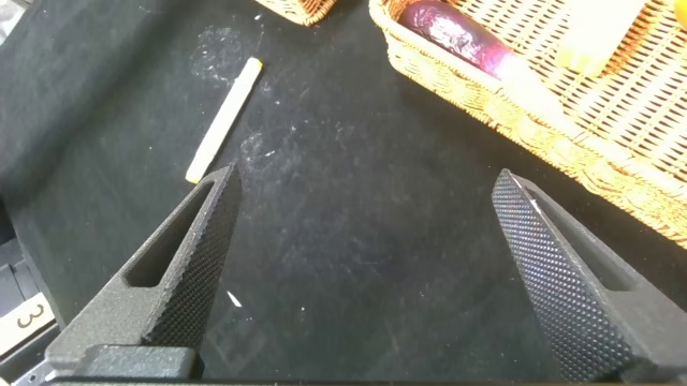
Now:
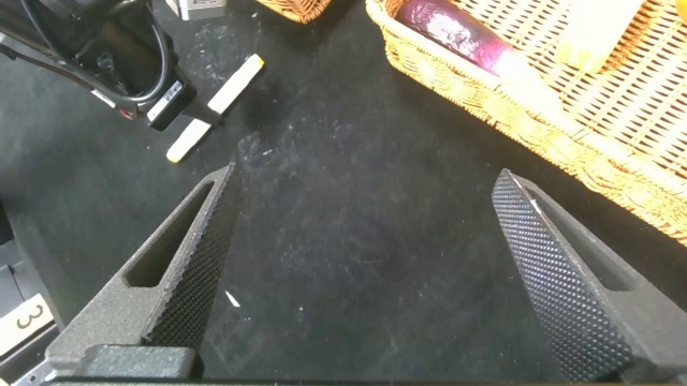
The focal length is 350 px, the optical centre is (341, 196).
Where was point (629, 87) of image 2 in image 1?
[628, 91]
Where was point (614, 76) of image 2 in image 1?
[614, 80]
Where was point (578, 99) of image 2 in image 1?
[578, 102]
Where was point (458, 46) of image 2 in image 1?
[460, 50]
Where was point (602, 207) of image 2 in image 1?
[602, 209]
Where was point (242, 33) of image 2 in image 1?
[245, 35]
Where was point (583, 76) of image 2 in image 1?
[583, 80]
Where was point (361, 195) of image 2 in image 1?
[363, 196]
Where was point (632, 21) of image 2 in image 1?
[632, 27]
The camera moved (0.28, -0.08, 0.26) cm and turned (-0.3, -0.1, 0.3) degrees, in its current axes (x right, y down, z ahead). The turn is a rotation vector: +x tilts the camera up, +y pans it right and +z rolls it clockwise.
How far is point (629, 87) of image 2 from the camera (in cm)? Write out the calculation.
In image 1: (628, 91)
Lens distortion: small
Corrected for the turn = (628, 91) rotated by (0.3, 0.1, -0.3) degrees = (629, 87)
Shift in x = 629 − 629 = 0 px, too small to triangulate
Depth by eye ≈ 25.0 cm
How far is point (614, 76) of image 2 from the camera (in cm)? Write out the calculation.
In image 1: (614, 80)
Lens distortion: small
Corrected for the turn = (614, 80) rotated by (0.3, 0.1, -0.3) degrees = (615, 76)
Shift in x = 615 − 614 = 1 px, too small to triangulate
Depth by eye ≈ 25.5 cm
